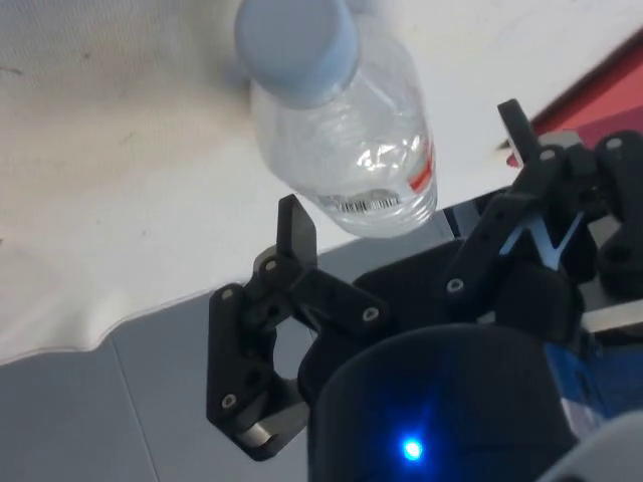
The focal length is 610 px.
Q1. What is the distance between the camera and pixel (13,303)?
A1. 445 mm

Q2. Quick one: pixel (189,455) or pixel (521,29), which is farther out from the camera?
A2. pixel (189,455)

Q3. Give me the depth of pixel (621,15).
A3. 338 mm

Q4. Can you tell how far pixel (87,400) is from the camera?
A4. 1217 mm

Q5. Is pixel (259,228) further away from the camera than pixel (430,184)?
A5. yes

